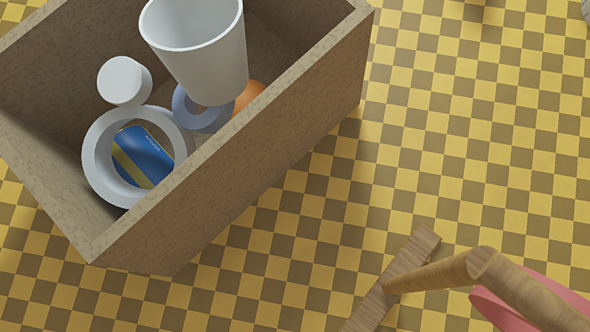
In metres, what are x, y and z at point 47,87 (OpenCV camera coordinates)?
(-0.238, -0.076, 0.520)

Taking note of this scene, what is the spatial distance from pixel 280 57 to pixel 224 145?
28.0 cm

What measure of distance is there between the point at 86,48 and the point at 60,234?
0.23m

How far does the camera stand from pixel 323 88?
495mm

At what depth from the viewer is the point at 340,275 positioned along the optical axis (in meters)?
0.60

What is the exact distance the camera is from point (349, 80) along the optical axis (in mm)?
539

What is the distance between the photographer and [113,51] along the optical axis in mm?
550

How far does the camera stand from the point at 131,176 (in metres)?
0.57

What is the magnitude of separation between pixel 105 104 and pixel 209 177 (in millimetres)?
231

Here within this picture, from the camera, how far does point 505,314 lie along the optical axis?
1.076 ft

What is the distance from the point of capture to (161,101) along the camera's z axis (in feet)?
2.17

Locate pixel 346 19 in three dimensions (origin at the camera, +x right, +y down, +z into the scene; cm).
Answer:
(4.2, -12.0, 43.6)

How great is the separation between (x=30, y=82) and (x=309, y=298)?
358mm

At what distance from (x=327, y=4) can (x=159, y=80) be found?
0.27m

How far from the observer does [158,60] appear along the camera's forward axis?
0.62m

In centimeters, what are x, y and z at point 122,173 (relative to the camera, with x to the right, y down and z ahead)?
(-18.5, 0.8, 57.7)

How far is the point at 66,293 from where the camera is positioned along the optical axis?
24.19 inches

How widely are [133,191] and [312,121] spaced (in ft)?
0.64
